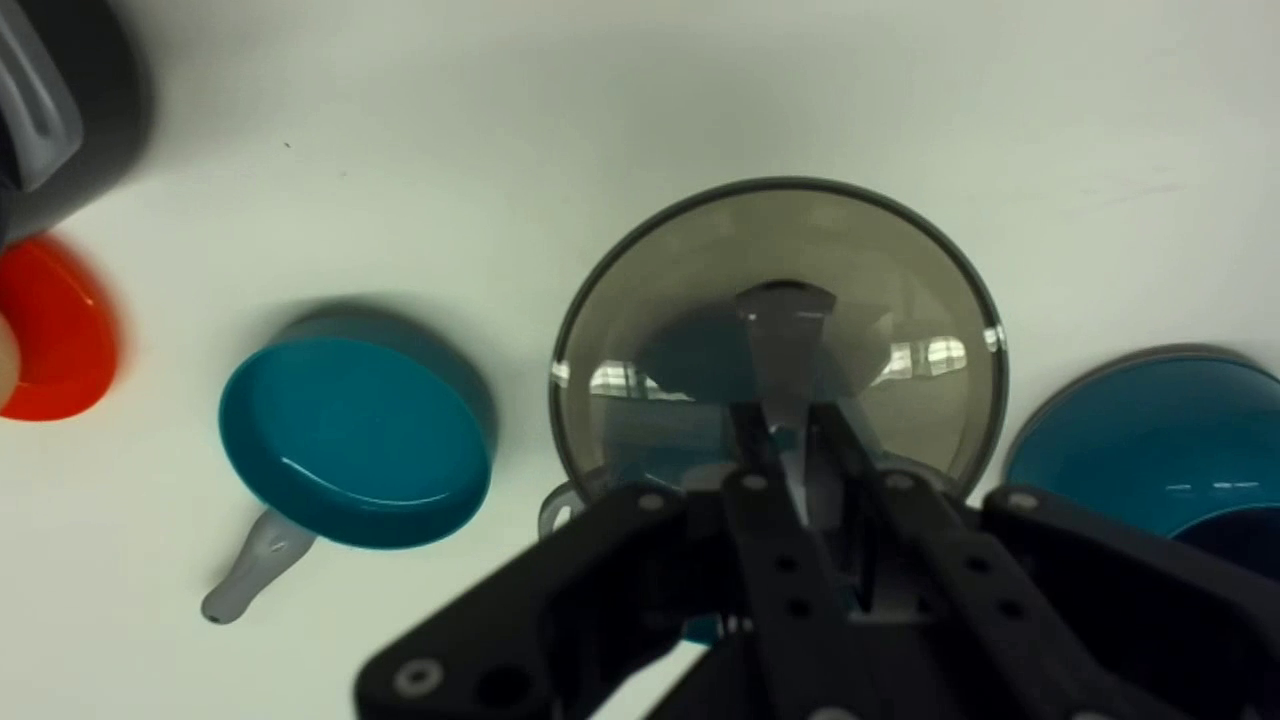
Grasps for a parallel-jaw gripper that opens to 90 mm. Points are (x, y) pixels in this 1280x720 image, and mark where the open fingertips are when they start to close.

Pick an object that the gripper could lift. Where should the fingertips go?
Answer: [[219, 355], [297, 391]]

